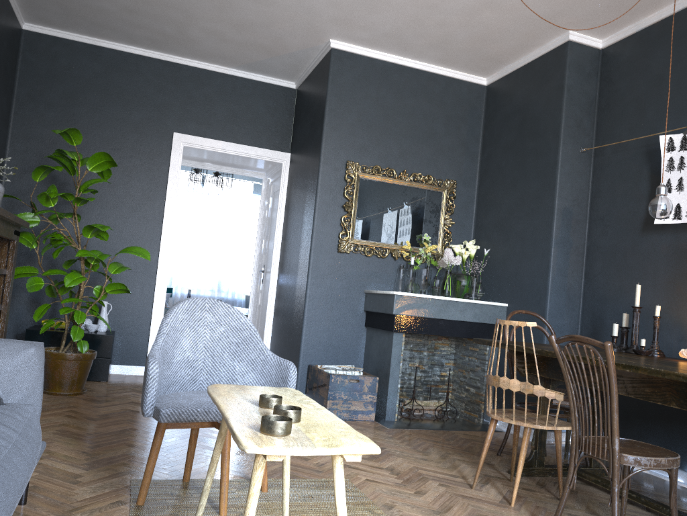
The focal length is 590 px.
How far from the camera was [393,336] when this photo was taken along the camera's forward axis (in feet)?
14.7

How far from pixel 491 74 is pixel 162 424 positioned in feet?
14.1

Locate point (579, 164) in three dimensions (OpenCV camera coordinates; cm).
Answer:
(175, -76, 442)

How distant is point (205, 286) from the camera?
10.1 m

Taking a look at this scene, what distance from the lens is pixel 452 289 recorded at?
4927 millimetres

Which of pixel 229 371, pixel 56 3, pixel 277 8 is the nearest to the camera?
pixel 229 371

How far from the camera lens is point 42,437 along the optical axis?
3095mm

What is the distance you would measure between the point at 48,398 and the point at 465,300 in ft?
10.1

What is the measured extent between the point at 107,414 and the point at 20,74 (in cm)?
328

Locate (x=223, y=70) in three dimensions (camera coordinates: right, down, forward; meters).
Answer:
(-1.16, -1.92, 5.78)

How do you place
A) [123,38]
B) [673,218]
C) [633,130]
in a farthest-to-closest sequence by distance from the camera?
1. [123,38]
2. [633,130]
3. [673,218]

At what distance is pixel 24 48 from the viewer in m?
5.22

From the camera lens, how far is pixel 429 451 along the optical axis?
363cm

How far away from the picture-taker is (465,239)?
5.34 metres

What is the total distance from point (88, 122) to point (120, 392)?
248 cm

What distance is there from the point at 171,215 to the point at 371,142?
200 cm

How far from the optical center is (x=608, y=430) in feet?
7.25

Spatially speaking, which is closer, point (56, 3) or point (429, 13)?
point (429, 13)

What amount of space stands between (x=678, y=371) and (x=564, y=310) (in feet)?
7.13

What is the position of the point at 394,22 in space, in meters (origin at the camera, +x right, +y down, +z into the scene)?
(0.38, -1.86, 4.52)

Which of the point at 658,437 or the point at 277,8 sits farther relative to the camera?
the point at 277,8

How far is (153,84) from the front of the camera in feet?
18.3
